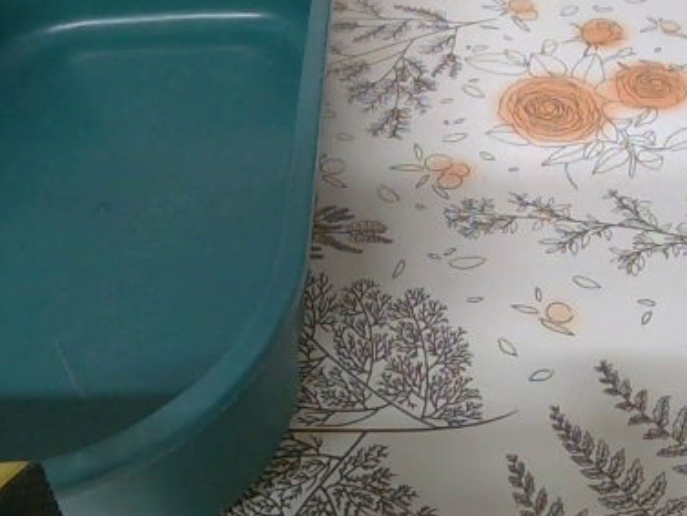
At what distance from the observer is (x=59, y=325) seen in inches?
8.47

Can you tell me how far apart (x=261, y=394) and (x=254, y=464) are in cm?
2.6

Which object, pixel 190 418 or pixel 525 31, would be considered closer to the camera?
pixel 190 418

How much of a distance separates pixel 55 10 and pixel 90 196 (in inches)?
4.16

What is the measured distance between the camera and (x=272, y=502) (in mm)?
177

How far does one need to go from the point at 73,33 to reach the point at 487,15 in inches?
6.99

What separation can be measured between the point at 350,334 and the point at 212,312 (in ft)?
0.14

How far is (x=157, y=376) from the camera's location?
0.20 m

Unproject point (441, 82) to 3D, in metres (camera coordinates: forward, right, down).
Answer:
(0.275, 0.039, -0.069)

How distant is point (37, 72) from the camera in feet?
0.97

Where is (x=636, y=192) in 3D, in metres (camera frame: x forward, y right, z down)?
(0.229, 0.097, -0.022)

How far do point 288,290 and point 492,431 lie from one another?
0.08m

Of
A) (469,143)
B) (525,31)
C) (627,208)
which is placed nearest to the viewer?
(627,208)

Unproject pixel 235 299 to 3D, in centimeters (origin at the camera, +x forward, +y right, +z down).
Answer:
(21.3, -3.1, 1.2)

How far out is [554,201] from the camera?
23.0 centimetres

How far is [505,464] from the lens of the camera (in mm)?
176

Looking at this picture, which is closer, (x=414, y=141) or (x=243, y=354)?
(x=243, y=354)

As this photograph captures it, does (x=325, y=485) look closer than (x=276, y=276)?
No

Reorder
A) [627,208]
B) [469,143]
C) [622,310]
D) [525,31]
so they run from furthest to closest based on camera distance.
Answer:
1. [525,31]
2. [469,143]
3. [627,208]
4. [622,310]

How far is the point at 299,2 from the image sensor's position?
0.927ft

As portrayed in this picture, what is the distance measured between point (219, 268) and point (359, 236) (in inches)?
1.76

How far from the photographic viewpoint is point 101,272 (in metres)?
0.23

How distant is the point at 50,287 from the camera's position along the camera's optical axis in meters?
0.23
